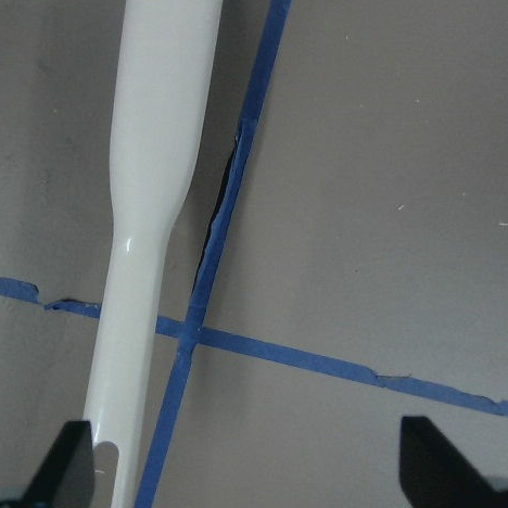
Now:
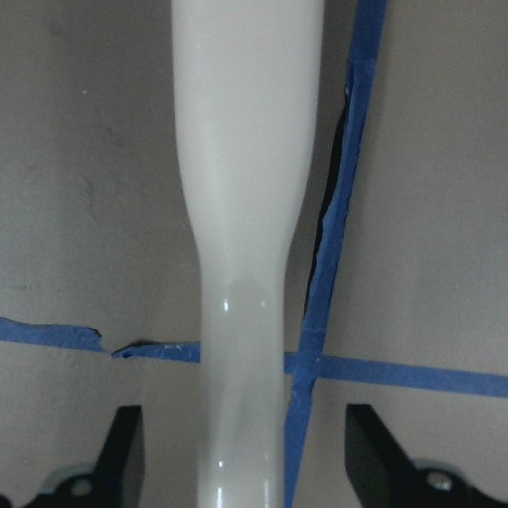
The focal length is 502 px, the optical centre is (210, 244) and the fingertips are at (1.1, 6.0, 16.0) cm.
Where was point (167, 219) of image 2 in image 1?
[101, 210]
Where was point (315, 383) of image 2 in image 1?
[195, 348]
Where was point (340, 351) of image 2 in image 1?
[215, 324]
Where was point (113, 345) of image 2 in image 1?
[46, 299]
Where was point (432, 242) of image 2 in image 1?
[287, 251]
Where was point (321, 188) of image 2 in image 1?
[213, 202]
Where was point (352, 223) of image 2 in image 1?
[232, 230]
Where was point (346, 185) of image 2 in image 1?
[230, 201]
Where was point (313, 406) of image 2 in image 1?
[192, 366]
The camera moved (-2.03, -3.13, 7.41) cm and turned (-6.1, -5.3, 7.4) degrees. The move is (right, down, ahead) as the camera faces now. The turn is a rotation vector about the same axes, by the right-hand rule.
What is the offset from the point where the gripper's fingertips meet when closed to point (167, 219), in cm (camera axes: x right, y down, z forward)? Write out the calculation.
Match in image 1: (101, 210)
Lens distortion: small
With the camera's turn undone = (101, 210) rotated by (6.1, 5.3, -7.4) degrees = (141, 168)
Parallax in y = 168 - 219 = -51 px
Pixels from centre = 168 - 244 = -76 px
Depth = (focal length * move down - pixels from centre * move ahead) / parallax = (502 * (-3.13) - (-76) * 7.41) / (-51) = (-1571.26 - (-563.16)) / (-51) = -1008.1 / (-51) = 19.8 cm
Right of the camera = (x - centre x) * depth / focal length = (167 - 210) * 19.8 / 502 = -1.7 cm
Down from the camera = (y - centre y) * depth / focal length = (219 - 244) * 19.8 / 502 = -1.0 cm
From the fingertips = (right, down, depth) - fingertips = (-1.7, -1.0, 19.8) - (1.1, 6.0, 16.0) = (-2.8, -7.0, 3.8) cm
If I closed now, would that point be between the fingertips? no
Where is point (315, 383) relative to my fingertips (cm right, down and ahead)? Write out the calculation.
Match in image 1: (195, 348)
Lens distortion: small
With the camera's turn undone = (195, 348) rotated by (6.1, 5.3, -7.4) degrees = (251, 292)
Parallax in y = 292 - 383 = -91 px
Pixels from centre = 292 - 244 = 48 px
Depth = (focal length * move down - pixels from centre * move ahead) / parallax = (502 * (-3.13) - 48 * 7.41) / (-91) = (-1571.26 - 355.68) / (-91) = -1926.94 / (-91) = 21.2 cm
Right of the camera = (x - centre x) * depth / focal length = (315 - 210) * 21.2 / 502 = 4.4 cm
Down from the camera = (y - centre y) * depth / focal length = (383 - 244) * 21.2 / 502 = 5.9 cm
From the fingertips = (right, down, depth) - fingertips = (4.4, 5.9, 21.2) - (1.1, 6.0, 16.0) = (3.3, -0.1, 5.2) cm
If I closed now, would that point be between the fingertips? no
